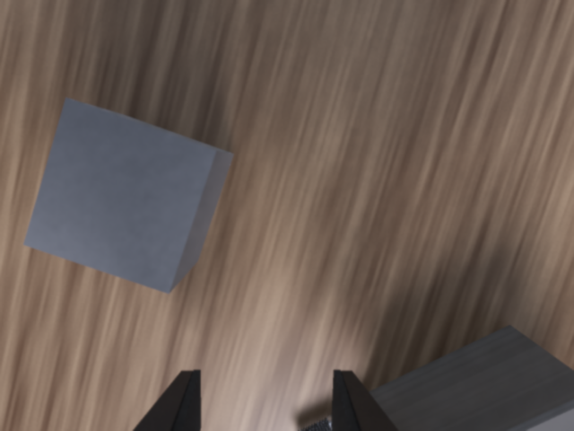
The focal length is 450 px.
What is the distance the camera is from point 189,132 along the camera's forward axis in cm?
13.6

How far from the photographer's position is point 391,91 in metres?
0.14

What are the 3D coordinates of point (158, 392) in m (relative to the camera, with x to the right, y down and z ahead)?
(-0.042, 0.058, 0.146)

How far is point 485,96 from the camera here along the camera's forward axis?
13.5 centimetres

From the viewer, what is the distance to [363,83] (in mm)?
135

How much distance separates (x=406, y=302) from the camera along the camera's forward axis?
0.469 ft

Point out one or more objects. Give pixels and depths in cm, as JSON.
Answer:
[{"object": "cube", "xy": [126, 197], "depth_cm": 10.3}]

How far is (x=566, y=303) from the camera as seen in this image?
0.14m

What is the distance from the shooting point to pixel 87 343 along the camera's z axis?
0.472 feet

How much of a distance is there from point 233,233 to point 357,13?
7.6 centimetres

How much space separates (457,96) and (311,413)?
111 millimetres

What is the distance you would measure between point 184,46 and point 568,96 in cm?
11.7

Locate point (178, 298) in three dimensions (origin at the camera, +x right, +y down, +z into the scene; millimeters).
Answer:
(-35, 26, 142)

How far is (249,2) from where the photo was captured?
0.13 meters

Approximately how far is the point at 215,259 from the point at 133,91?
0.06 metres
